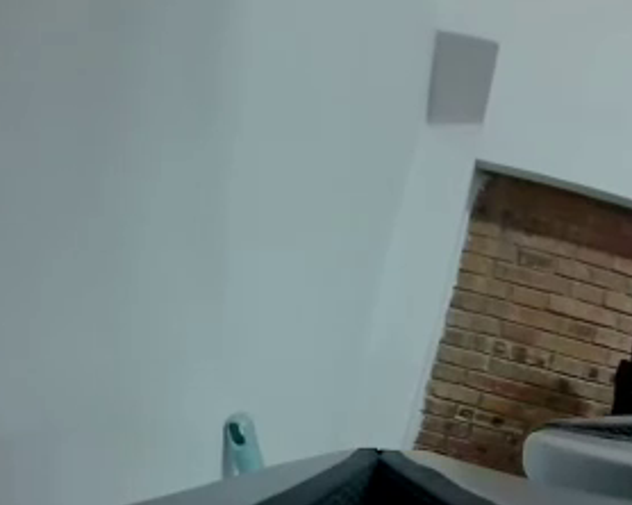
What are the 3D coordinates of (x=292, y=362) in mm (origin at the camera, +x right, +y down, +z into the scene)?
(-28, 122, 371)

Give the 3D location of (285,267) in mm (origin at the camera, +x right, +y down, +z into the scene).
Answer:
(-28, 13, 310)

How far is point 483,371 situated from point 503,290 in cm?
26.3

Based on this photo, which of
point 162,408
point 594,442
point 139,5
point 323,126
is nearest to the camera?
point 594,442

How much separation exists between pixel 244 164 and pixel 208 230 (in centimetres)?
5.0

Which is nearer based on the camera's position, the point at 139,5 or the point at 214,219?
the point at 139,5

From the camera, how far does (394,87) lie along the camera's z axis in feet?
1.657

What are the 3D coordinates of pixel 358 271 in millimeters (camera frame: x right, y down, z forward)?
(69, 32, 562)

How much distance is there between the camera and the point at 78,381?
5.31 inches

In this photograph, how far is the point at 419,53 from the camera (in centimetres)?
61.0

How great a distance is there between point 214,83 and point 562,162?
2.886 ft

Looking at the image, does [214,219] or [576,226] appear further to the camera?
[576,226]

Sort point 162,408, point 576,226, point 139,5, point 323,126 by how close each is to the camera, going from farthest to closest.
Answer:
point 576,226 > point 323,126 > point 162,408 > point 139,5

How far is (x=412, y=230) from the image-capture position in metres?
0.829

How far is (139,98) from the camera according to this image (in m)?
0.139

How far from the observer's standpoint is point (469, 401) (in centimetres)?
93.4

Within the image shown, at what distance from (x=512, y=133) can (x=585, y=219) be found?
37.7 cm

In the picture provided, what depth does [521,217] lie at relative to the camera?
919 mm

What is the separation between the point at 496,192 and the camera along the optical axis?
950 mm

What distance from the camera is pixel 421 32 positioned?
591 mm

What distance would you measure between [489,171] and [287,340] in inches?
35.25

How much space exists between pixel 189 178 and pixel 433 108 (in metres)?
0.800

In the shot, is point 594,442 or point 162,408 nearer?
point 594,442
